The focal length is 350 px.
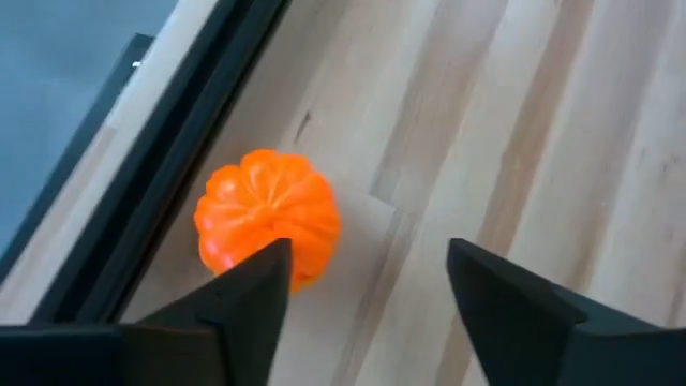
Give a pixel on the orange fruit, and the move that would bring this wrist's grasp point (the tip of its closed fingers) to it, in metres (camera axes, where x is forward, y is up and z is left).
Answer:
[268,219], offset (0.001, 0.012, 0.035)

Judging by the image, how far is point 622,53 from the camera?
17.7 cm

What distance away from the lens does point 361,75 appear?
0.16 m

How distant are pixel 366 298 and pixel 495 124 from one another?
100 millimetres

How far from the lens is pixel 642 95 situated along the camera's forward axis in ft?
0.58

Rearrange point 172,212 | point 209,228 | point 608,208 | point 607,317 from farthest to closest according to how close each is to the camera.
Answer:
point 608,208, point 172,212, point 209,228, point 607,317

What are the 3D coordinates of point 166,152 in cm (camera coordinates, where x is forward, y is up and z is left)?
(12.6, 1.6, 6.5)

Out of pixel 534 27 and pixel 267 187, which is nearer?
pixel 267 187

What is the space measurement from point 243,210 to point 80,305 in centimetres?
6.6

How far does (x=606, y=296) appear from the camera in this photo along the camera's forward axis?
15.9cm

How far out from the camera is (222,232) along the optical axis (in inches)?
4.32

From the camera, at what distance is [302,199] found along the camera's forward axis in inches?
4.55

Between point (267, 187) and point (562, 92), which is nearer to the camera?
point (267, 187)

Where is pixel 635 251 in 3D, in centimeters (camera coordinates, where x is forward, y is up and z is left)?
(16.4, -2.6, -13.9)

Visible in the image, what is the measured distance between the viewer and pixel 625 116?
0.17m

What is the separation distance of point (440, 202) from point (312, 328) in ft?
0.25

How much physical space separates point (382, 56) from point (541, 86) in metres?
0.08

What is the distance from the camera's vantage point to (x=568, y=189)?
0.16m
